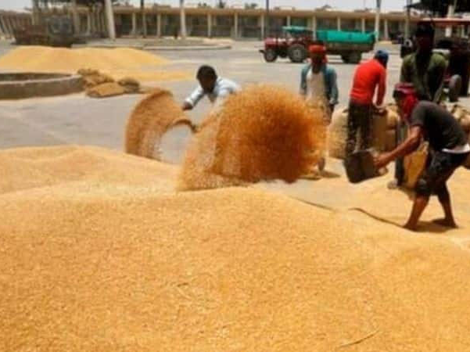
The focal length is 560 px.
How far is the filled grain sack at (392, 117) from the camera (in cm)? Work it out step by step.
Opposite edges: (391, 103), (395, 128)
True size ≈ 28.3 cm
Size in pixels = √((395 - 391)² + (128 - 103)²) = 25 px
Distance = focal length × true size / size in pixels = 560 × 28.3 / 25 = 633.9 cm
